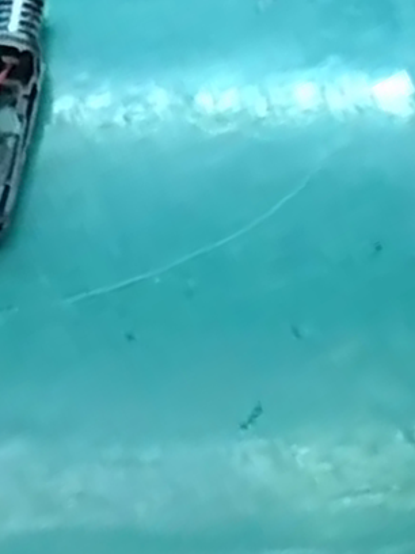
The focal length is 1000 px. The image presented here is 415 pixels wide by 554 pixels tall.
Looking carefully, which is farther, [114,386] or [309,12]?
[309,12]

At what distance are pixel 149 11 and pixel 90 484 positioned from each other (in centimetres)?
22.0

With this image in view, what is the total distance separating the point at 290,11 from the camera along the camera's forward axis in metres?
0.475

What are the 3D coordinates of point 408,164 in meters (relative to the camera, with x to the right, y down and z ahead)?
(0.093, -0.051, 0.454)

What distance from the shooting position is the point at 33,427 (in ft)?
1.394

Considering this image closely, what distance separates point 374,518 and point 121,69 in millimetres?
226

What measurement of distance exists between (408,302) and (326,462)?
76 millimetres

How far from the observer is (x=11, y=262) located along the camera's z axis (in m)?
0.444

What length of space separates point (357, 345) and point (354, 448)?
42 mm

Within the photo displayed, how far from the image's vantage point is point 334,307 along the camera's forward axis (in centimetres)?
43.7

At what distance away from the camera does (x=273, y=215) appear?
44.7 centimetres

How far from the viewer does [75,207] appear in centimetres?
44.8

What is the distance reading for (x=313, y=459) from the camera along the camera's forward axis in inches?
16.32

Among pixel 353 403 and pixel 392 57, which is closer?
pixel 353 403

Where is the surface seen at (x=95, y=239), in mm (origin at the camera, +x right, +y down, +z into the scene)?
(-49, -17, 444)

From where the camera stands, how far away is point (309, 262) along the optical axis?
44.3 centimetres

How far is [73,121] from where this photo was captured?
0.457 m

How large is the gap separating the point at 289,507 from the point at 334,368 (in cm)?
5.8

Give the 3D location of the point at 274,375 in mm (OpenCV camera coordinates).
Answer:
(28, 40, 427)

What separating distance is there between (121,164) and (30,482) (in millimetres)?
139
